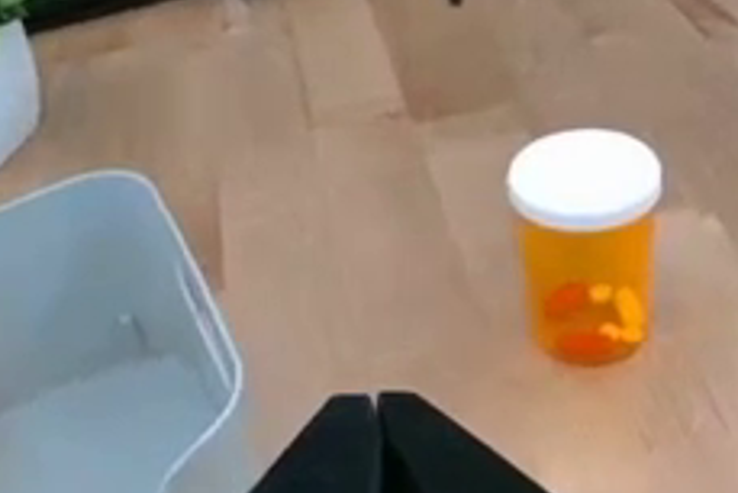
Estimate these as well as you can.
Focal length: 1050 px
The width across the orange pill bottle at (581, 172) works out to 3.9 cm.
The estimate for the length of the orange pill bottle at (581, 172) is 7.5 cm.
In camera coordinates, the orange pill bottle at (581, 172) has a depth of 32.2 cm.
